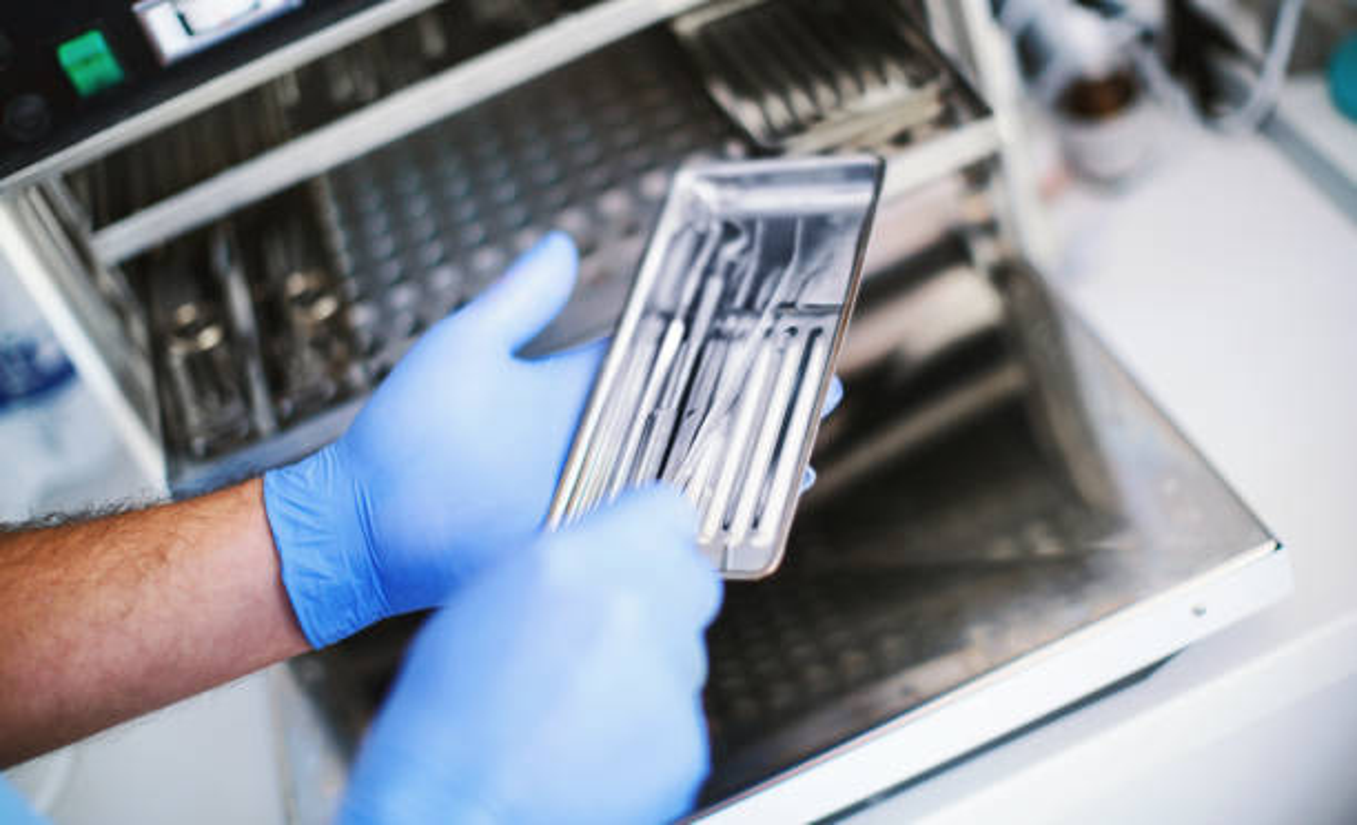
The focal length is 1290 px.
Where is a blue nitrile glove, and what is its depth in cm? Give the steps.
Location: (437, 460)
Opposite edges: (300, 619), (575, 256)
Size in the image = sqrt((575 - 300)^2 + (619 - 256)^2) = 455 px
Real size: about 18.7 cm
Depth = focal length * real size / size in the image = 1290 * 18.7 / 455 = 53.0 cm
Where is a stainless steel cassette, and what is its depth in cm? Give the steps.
Location: (730, 351)
Opposite edges: (699, 542), (801, 160)
Size in the image = sqrt((801 - 699)^2 + (542 - 160)^2) = 395 px
Real size: about 15.9 cm
Depth = focal length * real size / size in the image = 1290 * 15.9 / 395 = 51.9 cm
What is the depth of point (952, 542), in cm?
57.3
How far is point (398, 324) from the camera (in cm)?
61.4
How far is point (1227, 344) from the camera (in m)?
0.628
